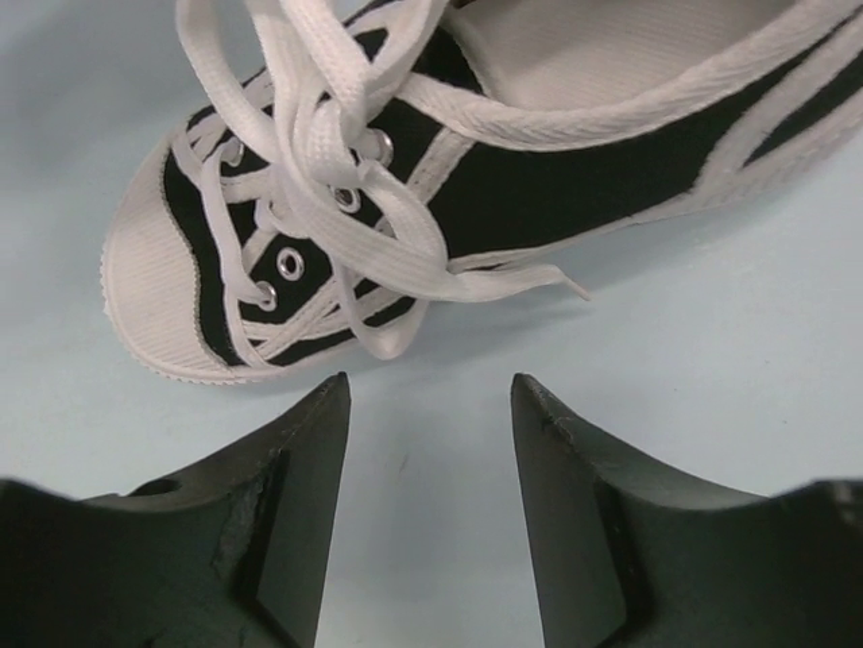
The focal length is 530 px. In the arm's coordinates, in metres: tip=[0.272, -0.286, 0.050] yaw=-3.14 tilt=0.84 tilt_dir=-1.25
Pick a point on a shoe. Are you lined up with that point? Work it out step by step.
Shoe: pixel (418, 147)
Going straight down, the gripper lands at: (468, 367)
Offset right in the image ~ 0.013 m (as if seen from straight overhead; perspective puts the point's pixel left of the landing spot)
Offset up in the image ~ 0.057 m
Image right, in the arm's axes = (cos(yaw), sin(yaw)) = (cos(-3.14), sin(-3.14)) = (-1.000, -0.002)
Image up, in the arm's axes = (-sin(yaw), cos(yaw)) = (0.002, -1.000)
Move = offset right * image right + offset up * image up = 0.013 * (-1.000, -0.002) + 0.057 * (0.002, -1.000) = (-0.013, -0.057) m
Goal = tip + move = (0.272, -0.286) + (-0.013, -0.057) = (0.259, -0.343) m
Distance to move = sqrt((-0.013)**2 + (-0.057)**2) = 0.058 m
Lined up (within 0.02 m)? 0.058 >= 0.02, so no
